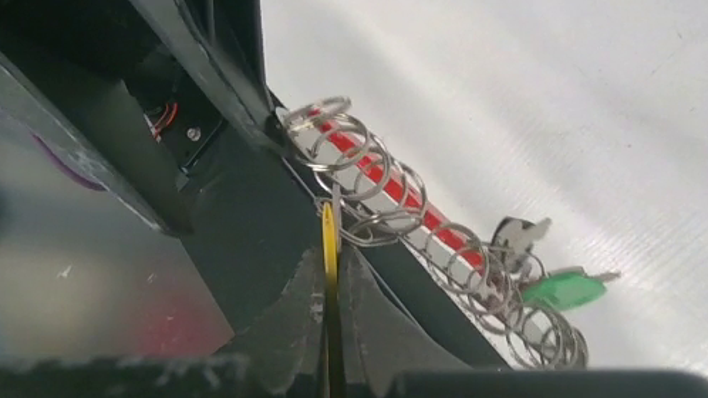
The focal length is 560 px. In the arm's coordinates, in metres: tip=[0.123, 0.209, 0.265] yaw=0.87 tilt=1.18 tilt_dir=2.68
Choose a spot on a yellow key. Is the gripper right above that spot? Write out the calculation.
Yellow key: pixel (328, 245)
Going straight down, the gripper lands at: (532, 299)
Error right in the picture ≈ 0.009 m (as if seen from straight overhead; perspective puts the point's pixel left of the landing spot)
Error up in the picture ≈ 0.001 m
Picture right, in the arm's axes = (cos(yaw), sin(yaw)) = (cos(0.87), sin(0.87)) = (0.645, 0.764)
Picture up, in the arm's axes = (-sin(yaw), cos(yaw)) = (-0.764, 0.645)
Move = error right × picture right + error up × picture up = 0.009 × (0.645, 0.764) + 0.001 × (-0.764, 0.645) = (0.005, 0.008) m
New position = tip + move = (0.123, 0.209) + (0.005, 0.008) = (0.128, 0.217) m
Distance to move = √(0.005² + 0.008²) = 0.009 m
Lined up (within 0.02 m)? 0.009 < 0.02, so yes
